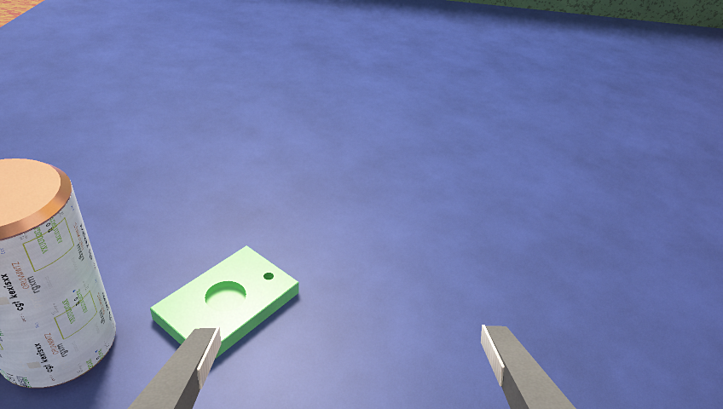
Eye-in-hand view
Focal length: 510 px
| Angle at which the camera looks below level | 38° |
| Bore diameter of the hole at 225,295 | 3cm |
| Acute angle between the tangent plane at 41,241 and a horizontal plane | 90° |
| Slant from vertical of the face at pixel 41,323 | 0° |
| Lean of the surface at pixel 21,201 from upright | 90° |
